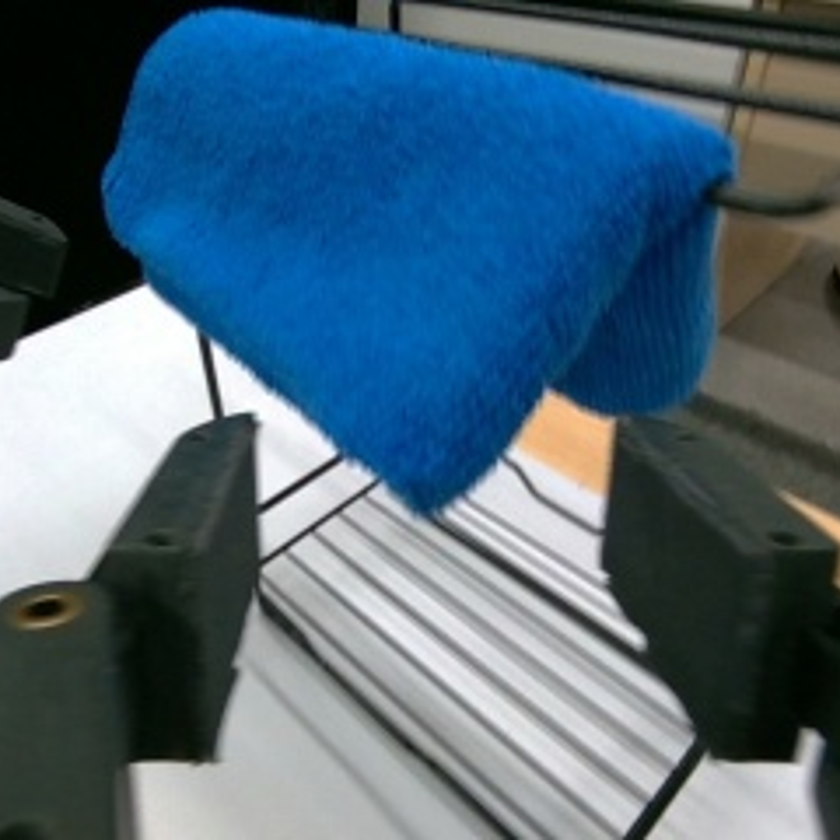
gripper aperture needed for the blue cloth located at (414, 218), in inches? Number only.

3.3

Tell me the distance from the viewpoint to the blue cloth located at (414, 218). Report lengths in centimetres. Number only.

14.3

